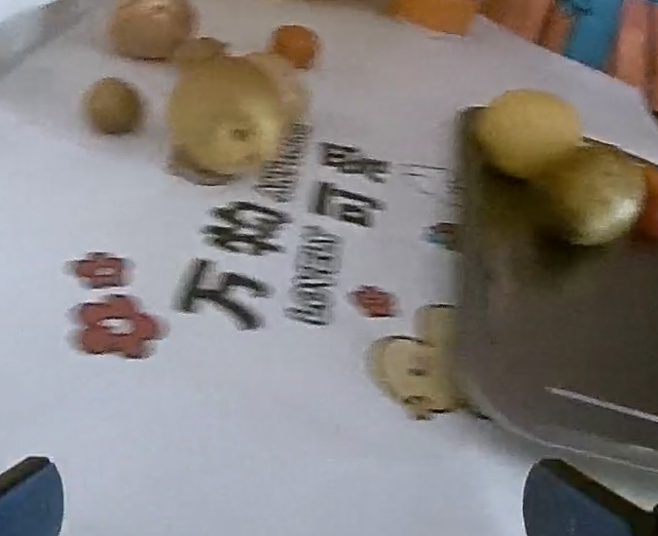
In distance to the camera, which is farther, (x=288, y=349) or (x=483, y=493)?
(x=288, y=349)

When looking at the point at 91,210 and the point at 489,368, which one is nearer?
the point at 489,368

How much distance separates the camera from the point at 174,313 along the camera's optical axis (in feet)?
0.835

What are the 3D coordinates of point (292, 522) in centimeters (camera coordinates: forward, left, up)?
(19.9, 1.0, -7.3)

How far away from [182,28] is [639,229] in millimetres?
304

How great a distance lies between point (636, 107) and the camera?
2.156 feet

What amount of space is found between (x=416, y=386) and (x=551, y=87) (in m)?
0.440

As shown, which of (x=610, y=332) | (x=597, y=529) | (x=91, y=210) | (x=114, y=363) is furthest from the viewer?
(x=610, y=332)

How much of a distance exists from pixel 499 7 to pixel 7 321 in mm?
887

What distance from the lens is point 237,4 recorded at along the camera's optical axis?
549mm

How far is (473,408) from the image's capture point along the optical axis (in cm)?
25.9

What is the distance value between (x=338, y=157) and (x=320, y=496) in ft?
0.716

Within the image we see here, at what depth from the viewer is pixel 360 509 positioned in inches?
8.28

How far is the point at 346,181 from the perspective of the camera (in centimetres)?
36.8

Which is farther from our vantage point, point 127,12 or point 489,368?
point 127,12

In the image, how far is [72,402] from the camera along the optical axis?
20.9 centimetres

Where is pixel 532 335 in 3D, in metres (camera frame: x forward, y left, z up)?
(0.309, -0.090, -0.029)

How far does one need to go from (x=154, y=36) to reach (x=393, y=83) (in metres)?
0.177

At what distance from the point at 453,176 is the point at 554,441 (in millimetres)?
201

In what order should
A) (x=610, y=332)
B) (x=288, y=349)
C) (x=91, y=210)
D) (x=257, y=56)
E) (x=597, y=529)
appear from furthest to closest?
(x=257, y=56), (x=610, y=332), (x=91, y=210), (x=288, y=349), (x=597, y=529)

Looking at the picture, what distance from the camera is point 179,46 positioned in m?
0.417

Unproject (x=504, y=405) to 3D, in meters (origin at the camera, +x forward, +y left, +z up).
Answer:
(0.249, -0.063, -0.049)

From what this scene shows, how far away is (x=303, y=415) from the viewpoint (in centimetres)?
23.5
